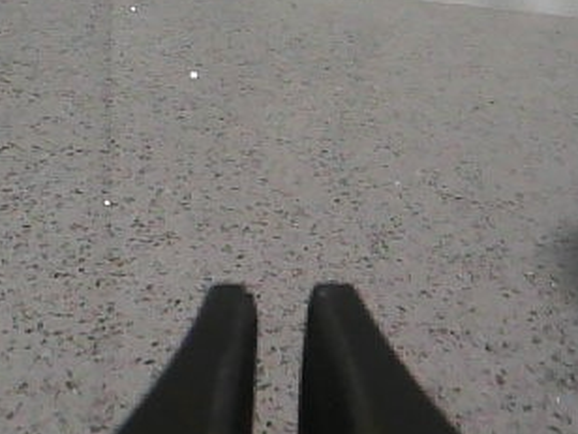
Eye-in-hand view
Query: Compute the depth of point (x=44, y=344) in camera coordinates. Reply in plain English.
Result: 26.8 centimetres, roughly.
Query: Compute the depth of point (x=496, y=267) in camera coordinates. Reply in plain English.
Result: 32.9 centimetres, roughly.
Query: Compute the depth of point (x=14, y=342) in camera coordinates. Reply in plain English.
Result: 26.7 centimetres, roughly.
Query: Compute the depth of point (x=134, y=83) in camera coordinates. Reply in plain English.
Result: 44.2 centimetres, roughly.
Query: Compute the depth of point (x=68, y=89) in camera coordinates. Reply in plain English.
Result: 42.7 centimetres, roughly.
